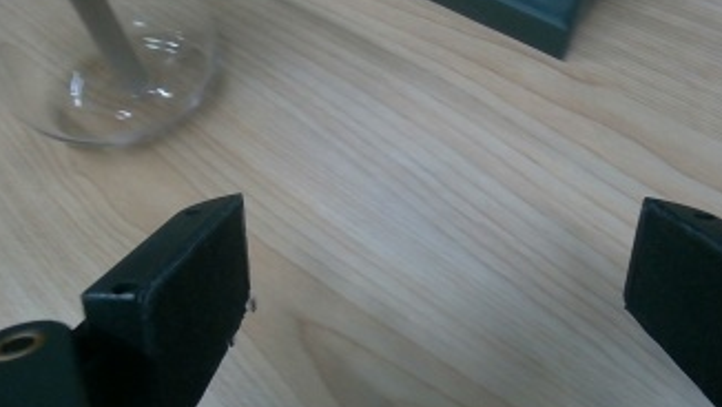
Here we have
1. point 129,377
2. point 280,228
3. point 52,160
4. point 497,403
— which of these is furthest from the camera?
point 52,160

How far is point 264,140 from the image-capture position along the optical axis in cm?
16.7

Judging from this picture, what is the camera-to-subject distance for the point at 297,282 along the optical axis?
0.138m

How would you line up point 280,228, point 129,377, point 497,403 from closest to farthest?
point 129,377, point 497,403, point 280,228

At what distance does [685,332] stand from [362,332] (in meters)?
0.076

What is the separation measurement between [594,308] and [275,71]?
0.449ft

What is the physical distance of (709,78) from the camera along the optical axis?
164mm

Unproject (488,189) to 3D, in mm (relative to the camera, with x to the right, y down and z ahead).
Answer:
(40, -5, 148)

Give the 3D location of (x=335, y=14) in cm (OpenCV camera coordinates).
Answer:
(-1.0, -7.9, 20.1)

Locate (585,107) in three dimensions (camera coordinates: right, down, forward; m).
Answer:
(0.078, -0.033, 0.162)

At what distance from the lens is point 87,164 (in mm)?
170

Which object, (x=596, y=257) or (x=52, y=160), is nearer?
(x=596, y=257)

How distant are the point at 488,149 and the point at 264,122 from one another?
0.256 feet

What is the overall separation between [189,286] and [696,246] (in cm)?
7.8

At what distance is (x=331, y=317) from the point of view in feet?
0.432

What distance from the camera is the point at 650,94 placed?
0.162 meters

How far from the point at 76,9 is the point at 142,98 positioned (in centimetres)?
3.6

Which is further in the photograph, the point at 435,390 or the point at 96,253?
the point at 96,253

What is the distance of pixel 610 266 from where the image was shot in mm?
131

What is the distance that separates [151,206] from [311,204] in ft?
0.169

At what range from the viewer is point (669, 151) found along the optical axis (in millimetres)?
149

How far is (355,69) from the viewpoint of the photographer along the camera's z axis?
7.16 inches

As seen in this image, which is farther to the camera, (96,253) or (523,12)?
(523,12)
